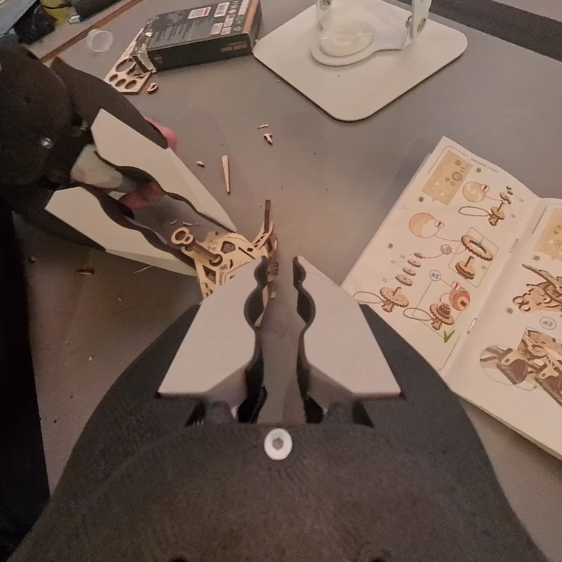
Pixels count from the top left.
Q: Depth of the surface at column 479, row 425 from the viewer (mm)? Leave out the unit.
A: 143
Q: Depth to the surface at column 303, row 324, please. (in mm) Leave out the unit.
A: 187
Q: i need the depth for the surface at column 321, row 288
(in mm) Leave out the unit.
A: 103
Q: What's the camera depth reading for the surface at column 368, row 104 (mm)? Leave out the unit.
A: 249
Q: What's farther from the viewpoint: the surface at column 97, row 124 or the surface at column 460, row 538?
A: surface at column 97, row 124
Q: If I'm looking through this camera, how far away is the surface at column 414, row 498 (mm)? Leave out the unit.
A: 42
Q: Using depth, how far is the surface at column 414, row 498 from the surface at column 303, row 324 (mm)? Leave out the unit.
A: 144
Q: How much distance lies between the surface at column 321, row 288 and the surface at column 97, row 124, point to point (mm)? Leave out the unit.
A: 163
